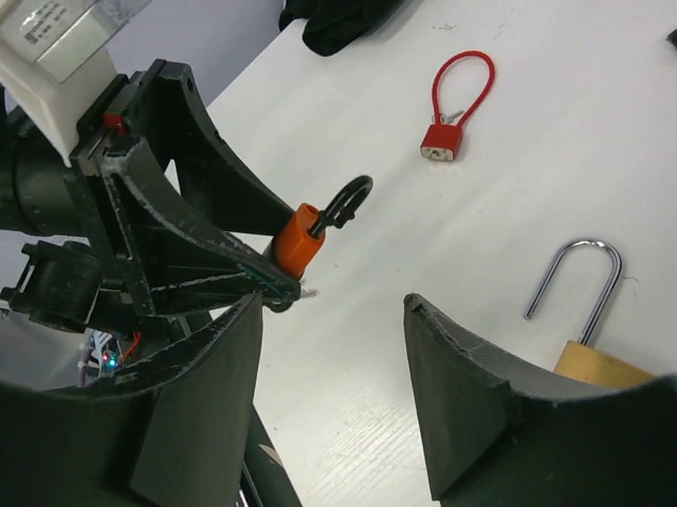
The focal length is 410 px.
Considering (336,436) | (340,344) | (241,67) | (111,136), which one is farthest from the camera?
(241,67)

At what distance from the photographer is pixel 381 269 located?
390 millimetres

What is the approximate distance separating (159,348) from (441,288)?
33.4cm

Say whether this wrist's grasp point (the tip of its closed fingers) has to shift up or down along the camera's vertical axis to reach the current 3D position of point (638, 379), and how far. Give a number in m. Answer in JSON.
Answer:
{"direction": "down", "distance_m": 0.061}

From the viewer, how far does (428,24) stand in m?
0.499

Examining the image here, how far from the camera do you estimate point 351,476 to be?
326 mm

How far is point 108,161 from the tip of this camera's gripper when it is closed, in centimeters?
9.8

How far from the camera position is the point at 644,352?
27.0cm

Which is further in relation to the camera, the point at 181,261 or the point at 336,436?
the point at 336,436

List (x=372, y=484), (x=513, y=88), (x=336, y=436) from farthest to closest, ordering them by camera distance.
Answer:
(x=513, y=88)
(x=336, y=436)
(x=372, y=484)

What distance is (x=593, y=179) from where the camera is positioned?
13.04 inches

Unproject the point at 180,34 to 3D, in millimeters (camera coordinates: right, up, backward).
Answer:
(-245, 342, -633)

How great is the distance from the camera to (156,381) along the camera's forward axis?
0.073 metres

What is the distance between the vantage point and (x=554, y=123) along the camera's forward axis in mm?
368

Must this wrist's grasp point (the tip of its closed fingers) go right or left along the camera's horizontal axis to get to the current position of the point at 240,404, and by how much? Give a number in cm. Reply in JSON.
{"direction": "left", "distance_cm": 2.5}

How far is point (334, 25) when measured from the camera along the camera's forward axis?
0.531 metres

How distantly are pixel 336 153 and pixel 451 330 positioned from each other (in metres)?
0.400

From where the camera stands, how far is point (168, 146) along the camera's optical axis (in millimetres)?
221

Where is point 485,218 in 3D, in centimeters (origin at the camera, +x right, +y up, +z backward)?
(12.9, 3.2, -36.2)

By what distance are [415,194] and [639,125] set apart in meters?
0.191

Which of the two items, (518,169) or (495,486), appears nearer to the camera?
(495,486)

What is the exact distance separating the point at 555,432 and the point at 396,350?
30.8 centimetres

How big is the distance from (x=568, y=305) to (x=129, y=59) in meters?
0.669

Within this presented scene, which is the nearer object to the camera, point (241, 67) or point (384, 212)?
point (384, 212)

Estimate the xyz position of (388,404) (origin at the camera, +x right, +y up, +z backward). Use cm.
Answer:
(4.1, -12.2, -33.6)

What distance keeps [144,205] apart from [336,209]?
0.307ft

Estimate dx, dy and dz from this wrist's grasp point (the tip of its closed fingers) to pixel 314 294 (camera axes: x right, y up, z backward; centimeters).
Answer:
(-2.2, -2.3, -26.5)
